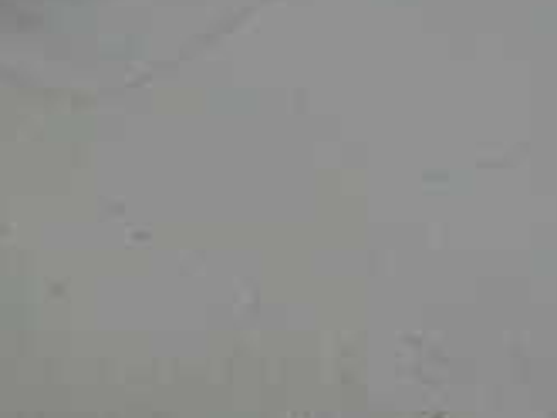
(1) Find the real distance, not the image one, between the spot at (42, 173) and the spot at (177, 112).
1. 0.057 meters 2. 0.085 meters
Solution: 1.
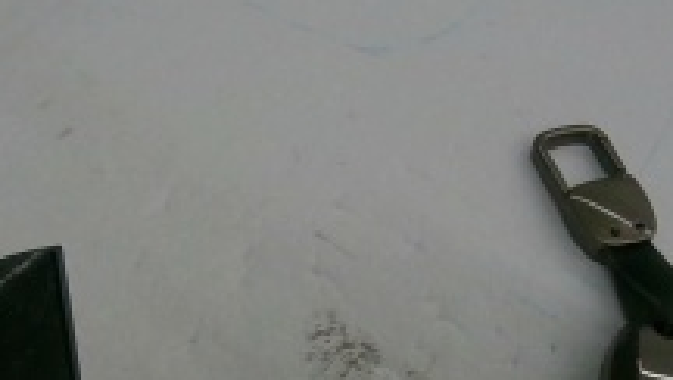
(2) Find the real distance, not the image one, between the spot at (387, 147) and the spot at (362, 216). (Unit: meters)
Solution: 0.025 meters
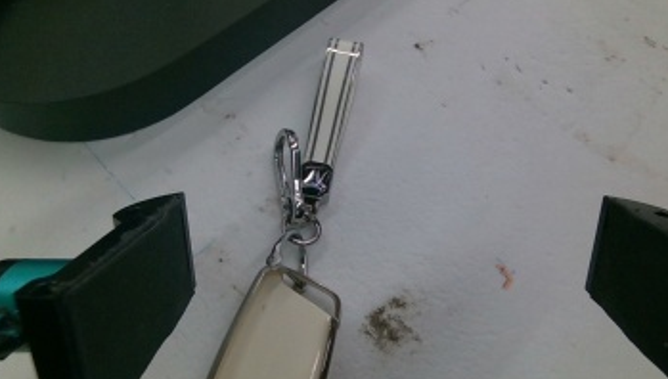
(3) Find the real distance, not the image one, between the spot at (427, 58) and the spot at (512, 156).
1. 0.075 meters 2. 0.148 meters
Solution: 1.
